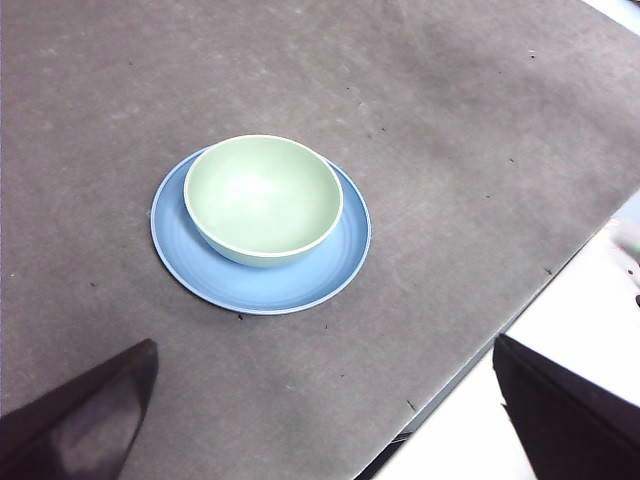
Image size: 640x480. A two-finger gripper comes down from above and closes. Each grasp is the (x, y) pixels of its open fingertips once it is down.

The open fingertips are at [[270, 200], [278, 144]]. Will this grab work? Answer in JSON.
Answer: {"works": true}

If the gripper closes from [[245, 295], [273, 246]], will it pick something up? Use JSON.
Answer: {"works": true}

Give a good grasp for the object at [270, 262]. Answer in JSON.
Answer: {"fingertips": [[281, 217], [347, 225]]}

